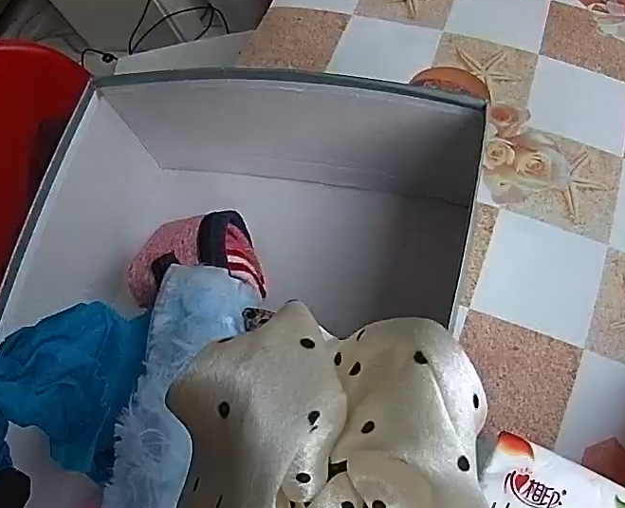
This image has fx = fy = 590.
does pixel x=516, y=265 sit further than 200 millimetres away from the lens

yes

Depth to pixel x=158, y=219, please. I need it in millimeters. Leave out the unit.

363

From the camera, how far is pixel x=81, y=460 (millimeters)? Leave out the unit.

158

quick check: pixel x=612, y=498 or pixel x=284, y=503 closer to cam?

pixel x=284, y=503

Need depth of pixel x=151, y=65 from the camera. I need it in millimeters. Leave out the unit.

927

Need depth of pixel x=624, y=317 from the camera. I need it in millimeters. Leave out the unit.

287

